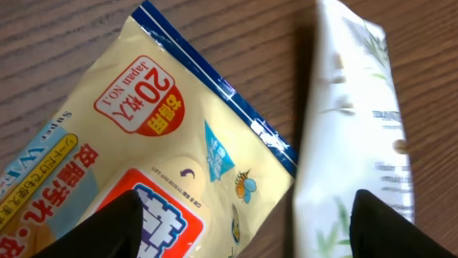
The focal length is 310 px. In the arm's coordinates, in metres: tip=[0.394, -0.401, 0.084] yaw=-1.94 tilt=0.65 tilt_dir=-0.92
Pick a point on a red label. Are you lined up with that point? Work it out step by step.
Red label: pixel (139, 102)
Going straight down, the gripper lands at: (200, 182)
Gap right in the image: about -0.026 m
Gap up in the image: about 0.035 m
Image right, in the arm's axes = (cos(yaw), sin(yaw)) = (cos(-1.94), sin(-1.94)) = (-0.361, -0.933)
Image up, in the arm's axes = (-sin(yaw), cos(yaw)) = (0.933, -0.361)
Move = gap right * image right + gap up * image up = -0.026 * (-0.361, -0.933) + 0.035 * (0.933, -0.361) = (0.042, 0.012) m
Goal = tip + move = (0.394, -0.401) + (0.042, 0.012) = (0.436, -0.389) m
Length of the move = sqrt(0.042^2 + 0.012^2) = 0.044 m
Lined up (within 0.02 m)? 0.044 >= 0.02, so no
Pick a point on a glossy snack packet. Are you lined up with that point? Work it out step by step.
Glossy snack packet: pixel (354, 157)
Going straight down, the gripper lands at: (200, 182)
Gap right in the image: about 0.090 m
Gap up in the image: about 0.007 m
Image right, in the arm's axes = (cos(yaw), sin(yaw)) = (cos(-1.94), sin(-1.94)) = (-0.361, -0.933)
Image up, in the arm's axes = (-sin(yaw), cos(yaw)) = (0.933, -0.361)
Move = gap right * image right + gap up * image up = 0.090 * (-0.361, -0.933) + 0.007 * (0.933, -0.361) = (-0.026, -0.086) m
Goal = tip + move = (0.394, -0.401) + (-0.026, -0.086) = (0.368, -0.487) m
Length of the move = sqrt((-0.026)^2 + (-0.086)^2) = 0.090 m
Lined up (within 0.02 m)? 0.090 >= 0.02, so no
